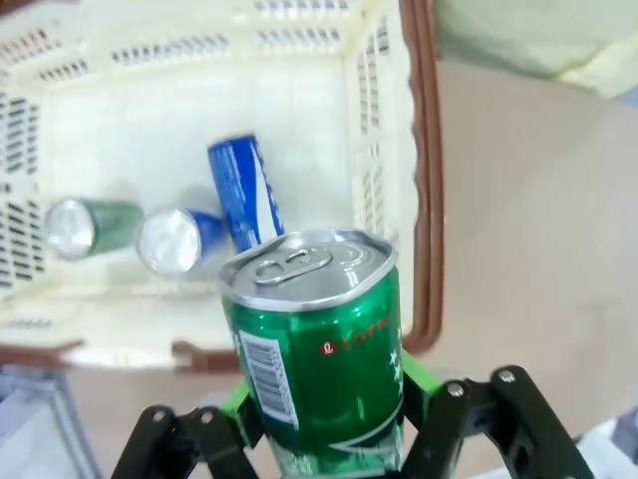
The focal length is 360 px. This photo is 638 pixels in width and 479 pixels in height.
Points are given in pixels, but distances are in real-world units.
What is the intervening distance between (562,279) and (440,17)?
0.39 m

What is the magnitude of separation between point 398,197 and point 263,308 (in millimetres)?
154

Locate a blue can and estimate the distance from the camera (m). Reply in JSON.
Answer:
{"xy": [243, 193], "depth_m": 0.323}

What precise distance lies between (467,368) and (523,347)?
95 millimetres

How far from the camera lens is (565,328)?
44.9 centimetres

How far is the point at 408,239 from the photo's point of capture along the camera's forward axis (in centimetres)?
21.0

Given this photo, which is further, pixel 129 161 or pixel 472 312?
pixel 472 312

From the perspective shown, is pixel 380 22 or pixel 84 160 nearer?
pixel 380 22

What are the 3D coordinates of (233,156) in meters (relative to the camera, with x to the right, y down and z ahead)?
(-0.079, -0.082, 0.318)

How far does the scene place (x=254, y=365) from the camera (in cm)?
9.9

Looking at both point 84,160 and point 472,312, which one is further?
point 472,312

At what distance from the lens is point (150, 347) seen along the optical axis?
0.653 ft

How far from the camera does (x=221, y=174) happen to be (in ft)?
1.06

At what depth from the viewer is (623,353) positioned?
1.564 feet

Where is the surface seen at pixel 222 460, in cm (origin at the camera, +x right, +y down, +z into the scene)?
(-2.6, 5.7, 8.3)

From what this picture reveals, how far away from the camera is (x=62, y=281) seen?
359 millimetres

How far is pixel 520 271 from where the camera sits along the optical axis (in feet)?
1.40

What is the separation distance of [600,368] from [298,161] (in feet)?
1.99
